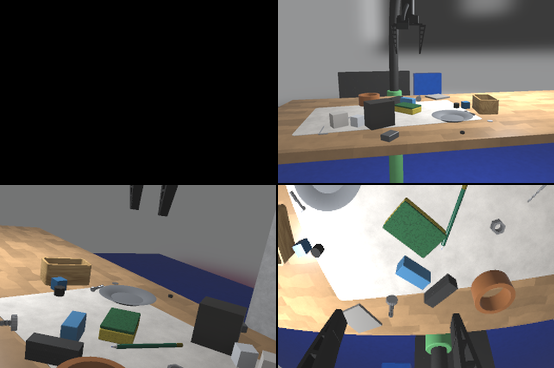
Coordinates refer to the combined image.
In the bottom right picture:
Only counting the approach direction, the pen is forward of the fingertip plane by 0.23 metres.
From the hand's current position, the nut near (499, 229) is to the right.
The sponge near (414, 228) lies roughly 0.21 metres from the fingertips.
Looking down the gripper's axis, the fingertips are behind the nut near (499, 229) by 0.23 metres.
